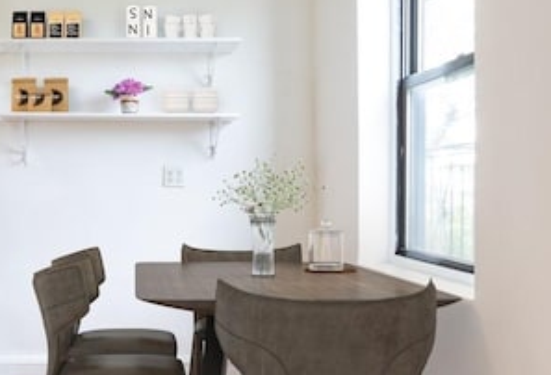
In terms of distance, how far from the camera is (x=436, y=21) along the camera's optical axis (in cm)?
306

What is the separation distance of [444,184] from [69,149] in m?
2.06

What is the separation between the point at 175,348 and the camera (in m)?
2.90

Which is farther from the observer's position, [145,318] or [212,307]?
[145,318]

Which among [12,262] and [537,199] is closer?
[537,199]

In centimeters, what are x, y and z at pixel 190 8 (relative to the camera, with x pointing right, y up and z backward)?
(-49, 102, -401)

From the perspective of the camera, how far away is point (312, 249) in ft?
9.33

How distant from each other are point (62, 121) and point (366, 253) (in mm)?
1822

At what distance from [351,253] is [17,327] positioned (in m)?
1.89

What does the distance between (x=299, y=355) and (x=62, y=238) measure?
249cm

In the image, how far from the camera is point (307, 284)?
7.84 feet

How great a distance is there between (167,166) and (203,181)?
22 centimetres

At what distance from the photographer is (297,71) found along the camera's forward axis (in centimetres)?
415

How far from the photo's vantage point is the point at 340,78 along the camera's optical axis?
144 inches

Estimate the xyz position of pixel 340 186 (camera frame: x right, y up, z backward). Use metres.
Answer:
(0.31, 0.01, -3.69)

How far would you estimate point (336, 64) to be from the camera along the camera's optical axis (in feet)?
12.2

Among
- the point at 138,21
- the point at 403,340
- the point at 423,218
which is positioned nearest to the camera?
the point at 403,340

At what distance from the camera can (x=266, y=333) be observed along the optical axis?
5.72 feet

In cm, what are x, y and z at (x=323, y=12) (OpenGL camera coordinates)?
(25, 96, -396)

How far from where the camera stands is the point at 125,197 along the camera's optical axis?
395 cm

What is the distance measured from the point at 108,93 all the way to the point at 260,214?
5.24 feet

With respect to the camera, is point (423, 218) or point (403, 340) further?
point (423, 218)

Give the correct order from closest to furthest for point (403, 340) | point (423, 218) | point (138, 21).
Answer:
1. point (403, 340)
2. point (423, 218)
3. point (138, 21)
